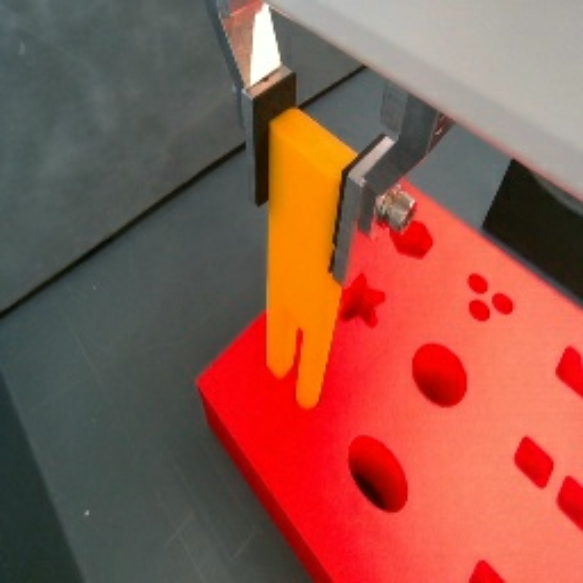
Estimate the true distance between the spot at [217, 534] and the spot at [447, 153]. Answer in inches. My estimate is 15.8 inches.
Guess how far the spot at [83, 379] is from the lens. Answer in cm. It's 28.5 centimetres away.
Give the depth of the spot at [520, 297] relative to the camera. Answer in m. It's 0.265 metres away.
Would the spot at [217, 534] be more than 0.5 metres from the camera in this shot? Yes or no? no
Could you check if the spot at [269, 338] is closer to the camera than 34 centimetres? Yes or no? yes
